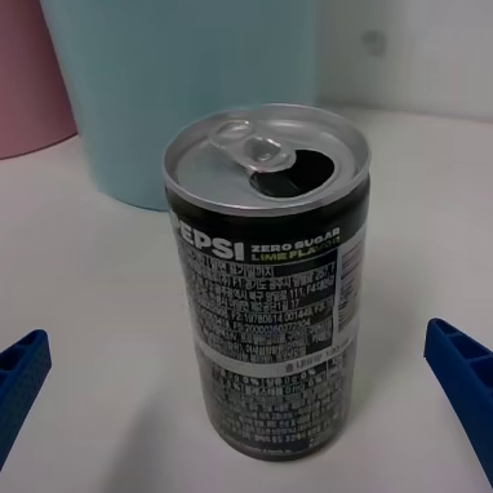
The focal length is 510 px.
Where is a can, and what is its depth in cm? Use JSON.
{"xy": [271, 231], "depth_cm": 11.1}
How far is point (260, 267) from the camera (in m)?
0.117
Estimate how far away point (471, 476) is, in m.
0.153
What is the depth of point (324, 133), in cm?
13.6
